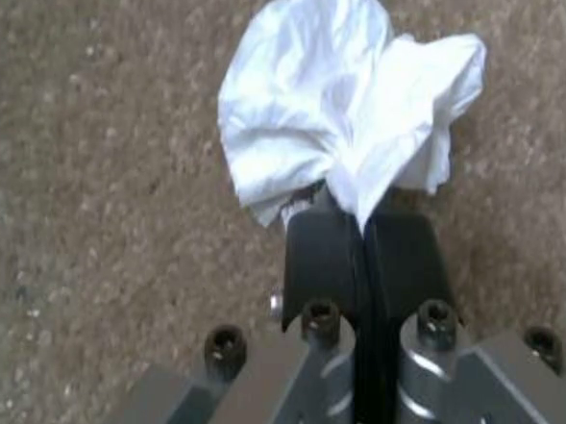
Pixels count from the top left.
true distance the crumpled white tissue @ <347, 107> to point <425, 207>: 2.9 centimetres
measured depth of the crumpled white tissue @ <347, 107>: 11.8 centimetres
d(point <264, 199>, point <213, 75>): 2.9 centimetres
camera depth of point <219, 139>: 12.4 centimetres
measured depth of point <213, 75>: 12.6 centimetres
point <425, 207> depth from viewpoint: 12.2 centimetres
